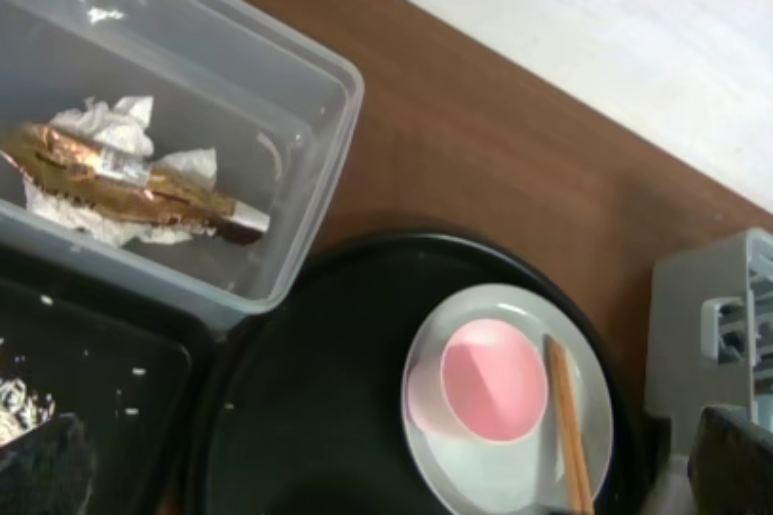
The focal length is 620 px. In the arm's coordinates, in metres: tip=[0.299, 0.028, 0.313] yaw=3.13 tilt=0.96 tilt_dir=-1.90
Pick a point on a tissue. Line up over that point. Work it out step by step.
Tissue: pixel (103, 120)
Spot straight below the gripper: (167, 494)
Error right in the picture ≈ -0.077 m
Error up in the picture ≈ 0.211 m
Picture right, in the arm's axes = (cos(yaw), sin(yaw)) = (cos(3.13), sin(3.13)) = (-1.000, 0.012)
Picture up, in the arm's axes = (-sin(yaw), cos(yaw)) = (-0.012, -1.000)
Move = error right × picture right + error up × picture up = -0.077 × (-1.000, 0.012) + 0.211 × (-0.012, -1.000) = (0.074, -0.212) m
Goal = tip + move = (0.299, 0.028) + (0.074, -0.212) = (0.373, -0.184) m
Length of the move = √(0.074² + (-0.212)²) = 0.225 m
Lined up already (within 0.02 m)? 0.225 ≥ 0.02, so no
